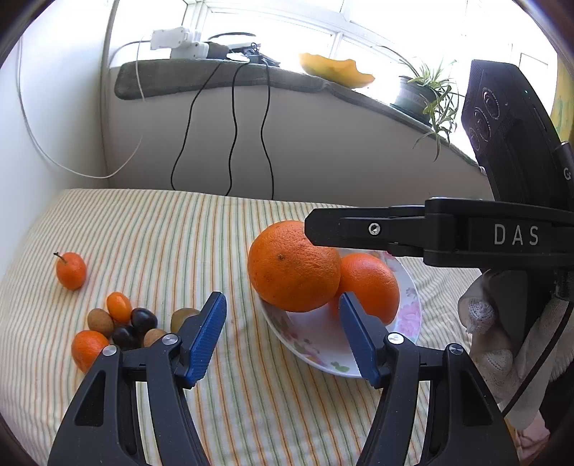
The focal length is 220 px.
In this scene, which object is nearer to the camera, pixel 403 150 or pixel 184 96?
pixel 184 96

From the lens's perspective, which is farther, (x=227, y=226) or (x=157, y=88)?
(x=157, y=88)

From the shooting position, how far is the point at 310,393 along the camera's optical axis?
0.145 m

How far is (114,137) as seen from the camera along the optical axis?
33.6cm

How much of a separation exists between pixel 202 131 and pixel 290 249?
1.138ft

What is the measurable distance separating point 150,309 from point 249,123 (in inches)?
14.13

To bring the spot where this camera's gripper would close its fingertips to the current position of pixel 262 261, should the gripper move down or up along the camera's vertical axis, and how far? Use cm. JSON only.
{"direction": "up", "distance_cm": 1.9}

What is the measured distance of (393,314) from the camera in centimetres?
16.2

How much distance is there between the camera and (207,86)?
315mm

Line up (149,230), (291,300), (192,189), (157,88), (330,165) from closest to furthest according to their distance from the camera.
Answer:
1. (291,300)
2. (149,230)
3. (157,88)
4. (192,189)
5. (330,165)

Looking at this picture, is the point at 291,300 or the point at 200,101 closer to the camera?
the point at 291,300

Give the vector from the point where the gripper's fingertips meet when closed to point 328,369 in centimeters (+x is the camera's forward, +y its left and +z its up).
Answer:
(0.7, -3.3, -6.0)

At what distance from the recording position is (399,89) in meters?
0.460

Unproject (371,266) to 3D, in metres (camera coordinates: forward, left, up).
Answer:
(0.174, -0.075, -0.024)

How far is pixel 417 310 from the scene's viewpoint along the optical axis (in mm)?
195

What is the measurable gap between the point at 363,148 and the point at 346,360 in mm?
459

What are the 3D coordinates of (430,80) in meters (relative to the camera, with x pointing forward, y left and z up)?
(0.347, -0.366, 0.393)

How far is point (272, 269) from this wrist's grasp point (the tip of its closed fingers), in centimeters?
2.0

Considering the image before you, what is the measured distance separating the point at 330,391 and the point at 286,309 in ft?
0.280

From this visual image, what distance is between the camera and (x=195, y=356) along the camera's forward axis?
73 mm

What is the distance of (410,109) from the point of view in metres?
0.448

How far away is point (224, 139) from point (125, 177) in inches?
9.91

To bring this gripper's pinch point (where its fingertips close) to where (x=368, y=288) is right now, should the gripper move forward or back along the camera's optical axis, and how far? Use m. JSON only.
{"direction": "forward", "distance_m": 0.032}

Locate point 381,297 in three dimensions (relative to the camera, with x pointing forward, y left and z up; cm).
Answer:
(16.0, -7.9, -4.7)

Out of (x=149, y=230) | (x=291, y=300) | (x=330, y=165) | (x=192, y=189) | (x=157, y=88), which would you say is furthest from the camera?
(x=330, y=165)

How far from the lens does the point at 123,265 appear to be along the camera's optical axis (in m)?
0.186

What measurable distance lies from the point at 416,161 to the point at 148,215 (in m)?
0.628
